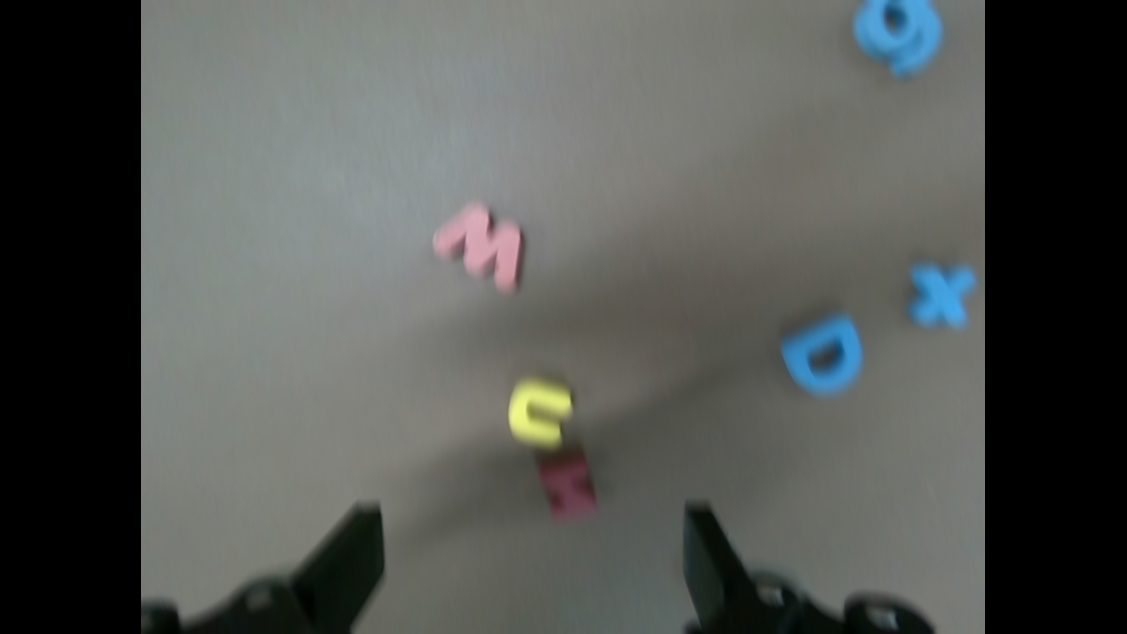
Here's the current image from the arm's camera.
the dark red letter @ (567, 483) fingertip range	5.9 cm.
